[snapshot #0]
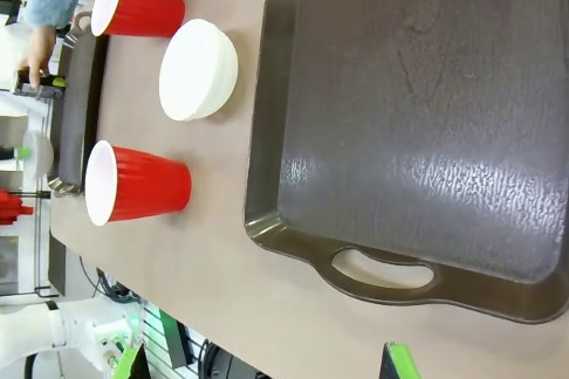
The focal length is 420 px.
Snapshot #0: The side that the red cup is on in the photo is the left.
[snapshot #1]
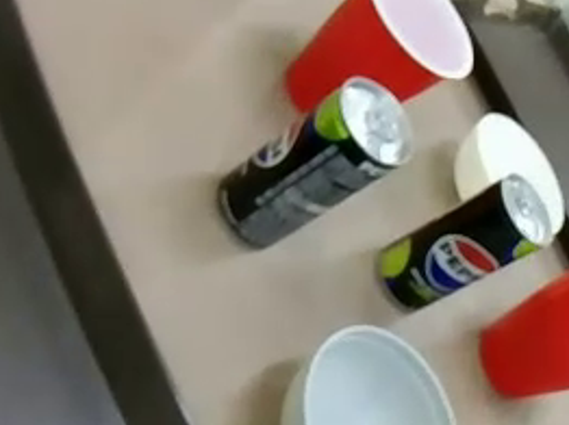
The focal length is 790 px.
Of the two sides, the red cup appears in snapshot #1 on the right.
